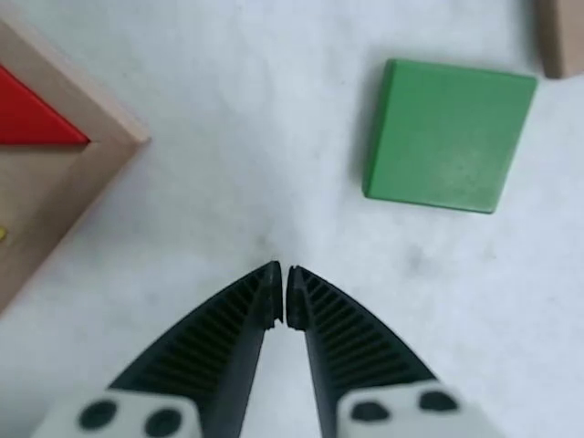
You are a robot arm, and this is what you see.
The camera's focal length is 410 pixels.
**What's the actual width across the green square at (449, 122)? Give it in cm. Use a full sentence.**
The width across the green square at (449, 122) works out to 3.5 cm.

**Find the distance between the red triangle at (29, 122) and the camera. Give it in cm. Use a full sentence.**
The distance from the camera to the red triangle at (29, 122) is 10.8 cm.

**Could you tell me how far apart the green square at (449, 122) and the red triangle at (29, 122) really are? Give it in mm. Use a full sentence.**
The green square at (449, 122) and the red triangle at (29, 122) sit about 107 mm from each other.

